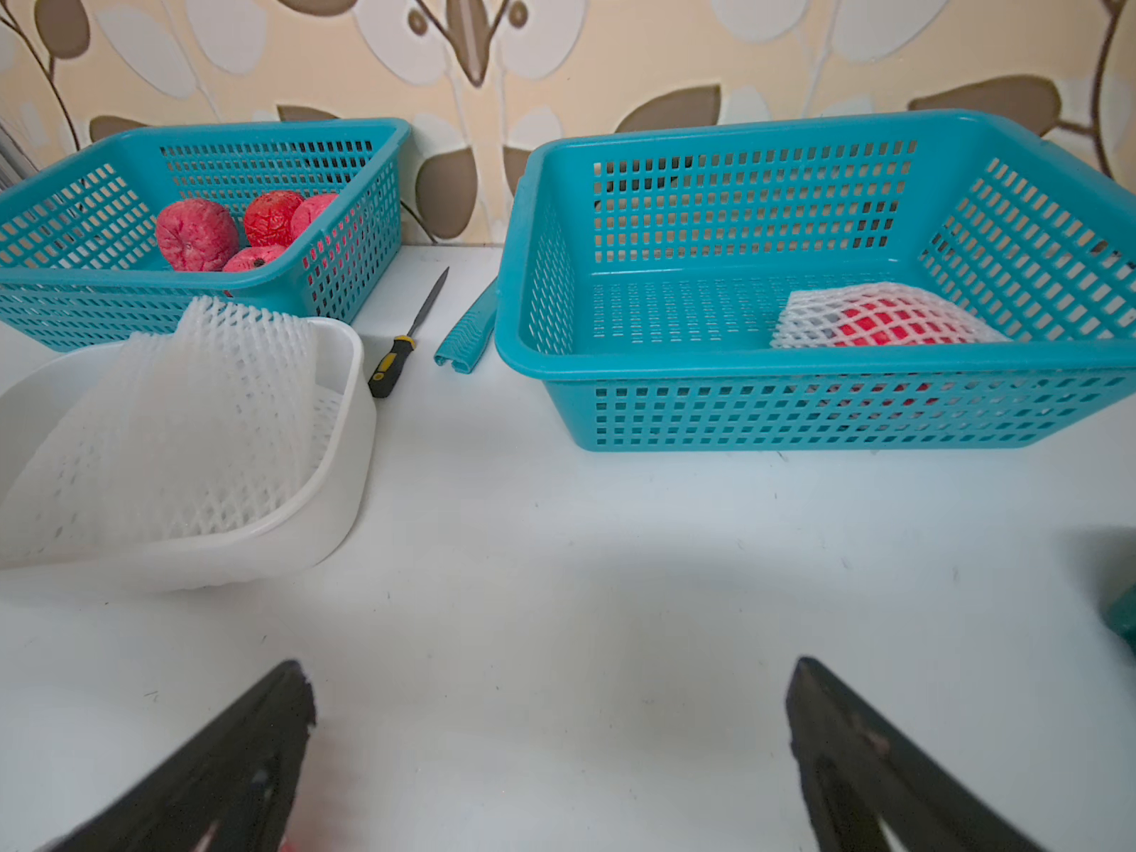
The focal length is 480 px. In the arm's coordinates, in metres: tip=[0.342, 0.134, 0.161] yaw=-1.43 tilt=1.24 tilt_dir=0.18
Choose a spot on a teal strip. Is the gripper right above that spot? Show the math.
Teal strip: at (471, 332)
Going straight down, the gripper lands at: (579, 812)
Error right in the image ≈ -0.074 m
Error up in the image ≈ 0.291 m
Image right, in the arm's axes = (cos(yaw), sin(yaw)) = (cos(-1.43), sin(-1.43)) = (0.140, -0.990)
Image up, in the arm's axes = (-sin(yaw), cos(yaw)) = (0.990, 0.140)
Move = error right × image right + error up × image up = -0.074 × (0.140, -0.990) + 0.291 × (0.990, 0.140) = (0.278, 0.114) m
New position = tip + move = (0.342, 0.134) + (0.278, 0.114) = (0.620, 0.248) m
Length of the move = √(0.278² + 0.114²) = 0.300 m
Lined up (within 0.02 m)? 0.300 ≥ 0.02, so no
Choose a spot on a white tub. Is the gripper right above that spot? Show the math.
White tub: at (356, 412)
Going straight down, the gripper lands at: (579, 812)
Error right in the image ≈ -0.124 m
Error up in the image ≈ 0.172 m
Image right, in the arm's axes = (cos(yaw), sin(yaw)) = (cos(-1.43), sin(-1.43)) = (0.140, -0.990)
Image up, in the arm's axes = (-sin(yaw), cos(yaw)) = (0.990, 0.140)
Move = error right × image right + error up × image up = -0.124 × (0.140, -0.990) + 0.172 × (0.990, 0.140) = (0.153, 0.147) m
New position = tip + move = (0.342, 0.134) + (0.153, 0.147) = (0.495, 0.281) m
Length of the move = √(0.153² + 0.147²) = 0.212 m
Lined up (within 0.02 m)? 0.212 ≥ 0.02, so no
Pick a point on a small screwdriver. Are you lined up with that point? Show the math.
Small screwdriver: at (403, 343)
Going straight down, the gripper lands at: (579, 812)
Error right in the image ≈ -0.132 m
Error up in the image ≈ 0.288 m
Image right, in the arm's axes = (cos(yaw), sin(yaw)) = (cos(-1.43), sin(-1.43)) = (0.140, -0.990)
Image up, in the arm's axes = (-sin(yaw), cos(yaw)) = (0.990, 0.140)
Move = error right × image right + error up × image up = -0.132 × (0.140, -0.990) + 0.288 × (0.990, 0.140) = (0.267, 0.171) m
New position = tip + move = (0.342, 0.134) + (0.267, 0.171) = (0.609, 0.305) m
Length of the move = √(0.267² + 0.171²) = 0.317 m
Lined up (within 0.02 m)? 0.317 ≥ 0.02, so no
